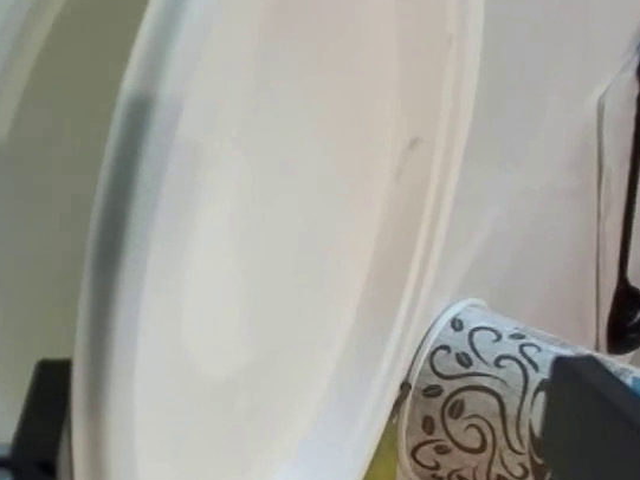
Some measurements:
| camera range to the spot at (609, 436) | 5.8 inches |
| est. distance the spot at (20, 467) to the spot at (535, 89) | 13.7 inches |
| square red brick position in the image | not visible |
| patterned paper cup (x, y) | (484, 404) |
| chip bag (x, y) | no chip bag in this image |
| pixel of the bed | no bed in this image |
